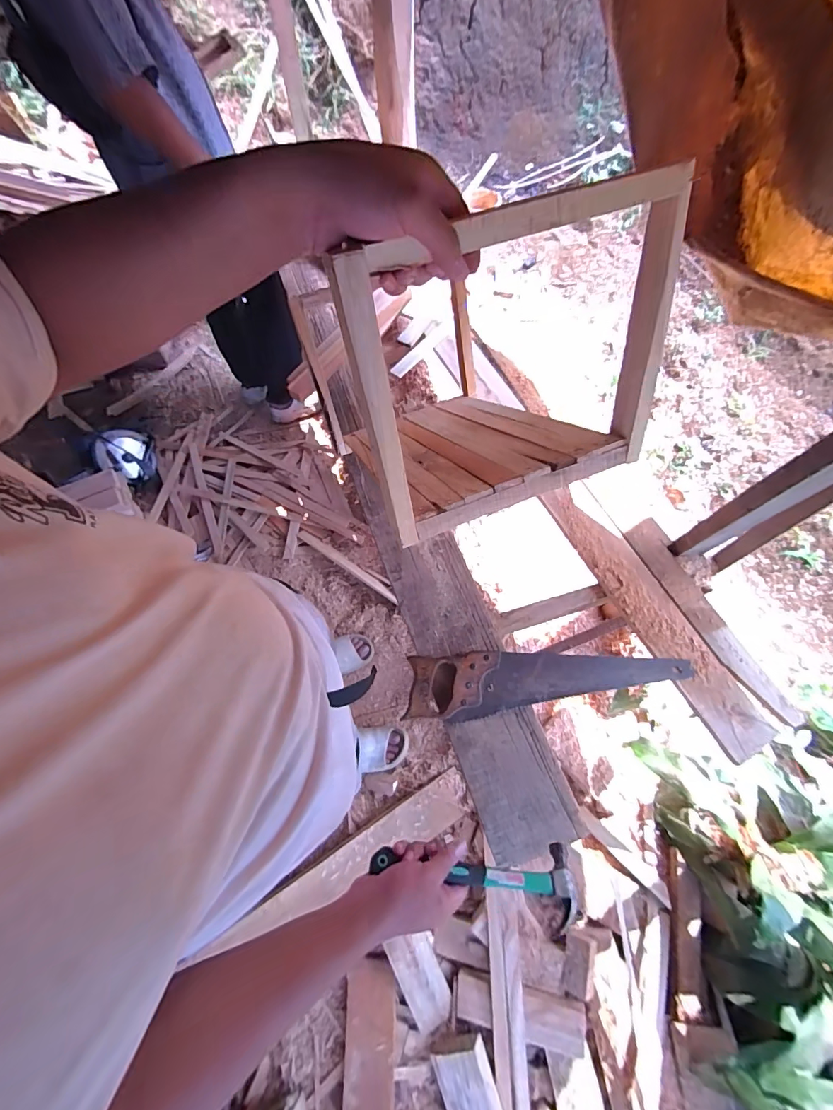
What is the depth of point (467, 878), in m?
0.503
